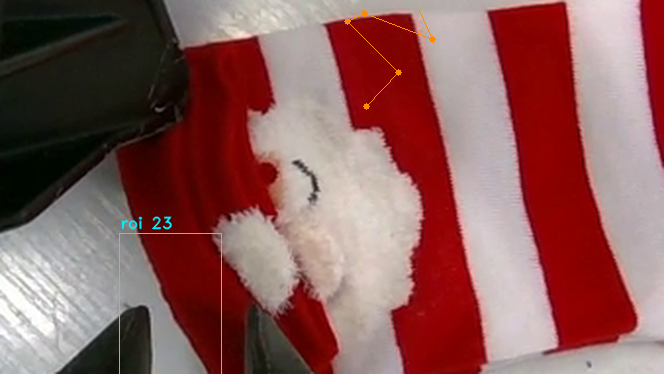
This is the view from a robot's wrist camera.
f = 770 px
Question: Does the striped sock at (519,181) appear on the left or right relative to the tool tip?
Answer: The lateral correction needed for the striped sock at (519,181) is to the right.

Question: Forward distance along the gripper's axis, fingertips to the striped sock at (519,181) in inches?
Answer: The fingertips would draw even with the striped sock at (519,181) after a forward move of 1.4 inches.

